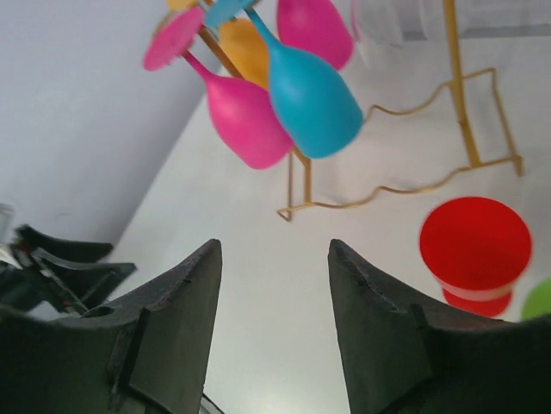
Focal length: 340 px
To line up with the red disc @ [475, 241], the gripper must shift right.
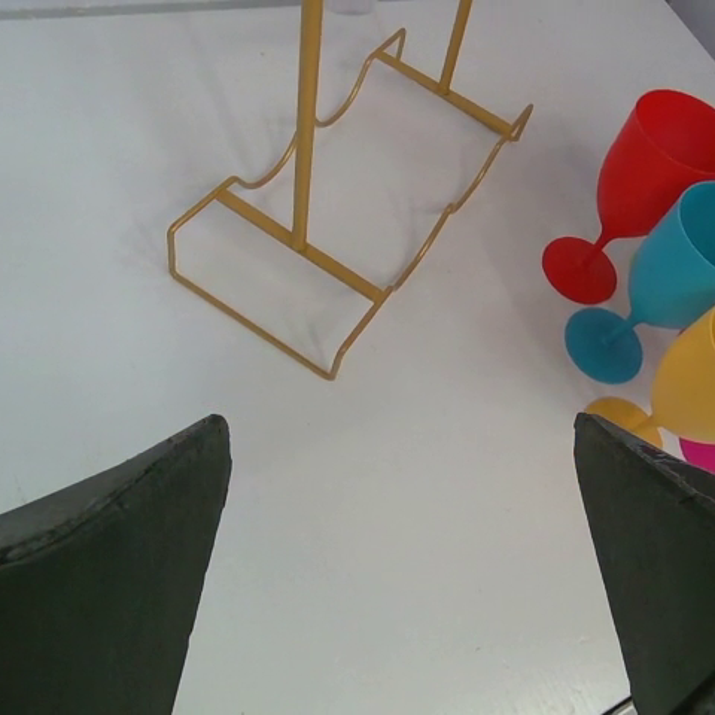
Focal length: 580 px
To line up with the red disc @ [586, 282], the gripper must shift right.
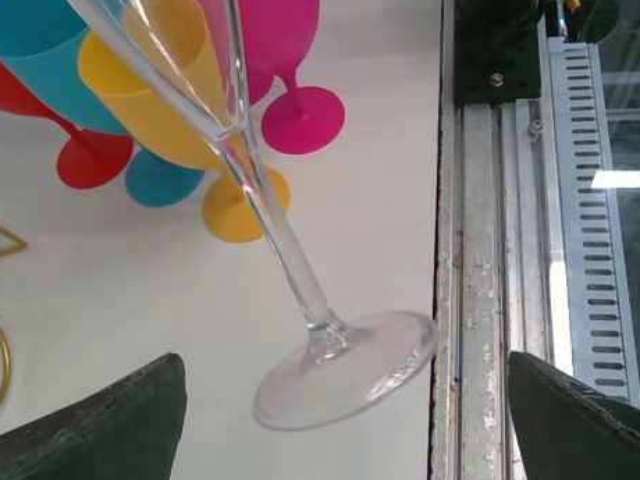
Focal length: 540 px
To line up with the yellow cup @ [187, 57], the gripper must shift left.
